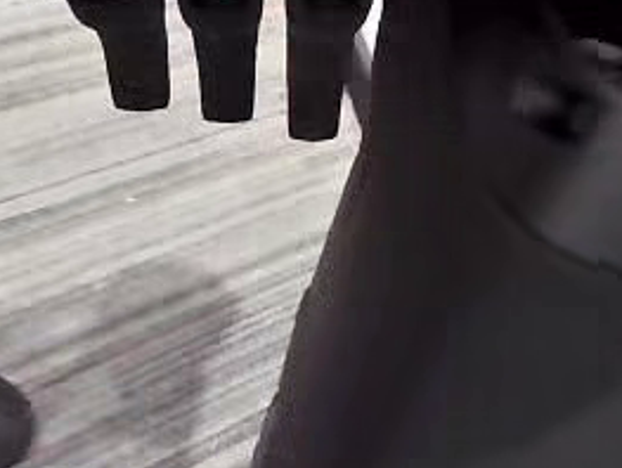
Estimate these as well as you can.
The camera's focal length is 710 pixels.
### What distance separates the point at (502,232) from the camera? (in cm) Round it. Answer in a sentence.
The estimated depth of the point at (502,232) from the camera is 7 centimetres.

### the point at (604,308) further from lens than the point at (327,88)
No.

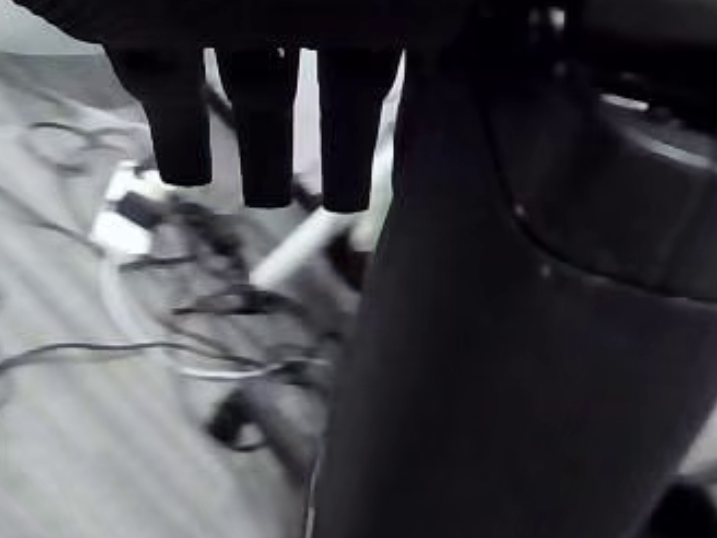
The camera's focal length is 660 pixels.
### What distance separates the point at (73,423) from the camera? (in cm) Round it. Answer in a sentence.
The estimated depth of the point at (73,423) from the camera is 81 centimetres.

